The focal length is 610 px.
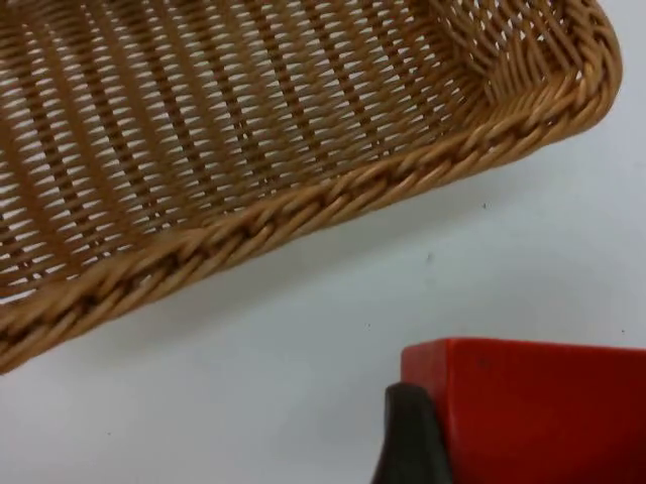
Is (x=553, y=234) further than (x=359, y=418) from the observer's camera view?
Yes

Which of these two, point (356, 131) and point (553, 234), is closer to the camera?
point (356, 131)

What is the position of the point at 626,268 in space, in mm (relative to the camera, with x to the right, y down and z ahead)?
(207, 6, 423)

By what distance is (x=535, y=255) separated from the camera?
421mm

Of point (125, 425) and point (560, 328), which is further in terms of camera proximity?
point (560, 328)

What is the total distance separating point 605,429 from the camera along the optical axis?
10.5 centimetres

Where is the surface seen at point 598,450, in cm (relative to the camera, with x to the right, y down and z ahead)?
(4.6, 3.2, 10.4)

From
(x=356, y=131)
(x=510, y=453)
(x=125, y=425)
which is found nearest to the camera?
(x=510, y=453)

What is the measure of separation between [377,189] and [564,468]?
165 millimetres

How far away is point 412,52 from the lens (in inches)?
16.42

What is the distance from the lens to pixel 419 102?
400mm

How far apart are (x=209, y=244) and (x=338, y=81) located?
8.09 inches

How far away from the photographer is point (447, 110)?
0.397m

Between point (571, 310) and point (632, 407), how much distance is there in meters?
0.320

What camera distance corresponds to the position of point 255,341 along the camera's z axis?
38.0 cm

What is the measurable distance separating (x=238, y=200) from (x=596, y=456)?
0.280 meters

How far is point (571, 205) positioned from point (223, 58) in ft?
0.856

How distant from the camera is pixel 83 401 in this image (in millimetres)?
356

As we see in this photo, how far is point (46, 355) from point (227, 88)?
0.196m

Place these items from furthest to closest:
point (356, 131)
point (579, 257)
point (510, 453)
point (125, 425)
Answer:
point (579, 257) → point (356, 131) → point (125, 425) → point (510, 453)

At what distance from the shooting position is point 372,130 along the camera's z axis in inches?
15.29

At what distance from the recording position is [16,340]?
228mm

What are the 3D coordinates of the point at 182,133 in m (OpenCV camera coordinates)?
(-0.085, -0.077, 0.376)
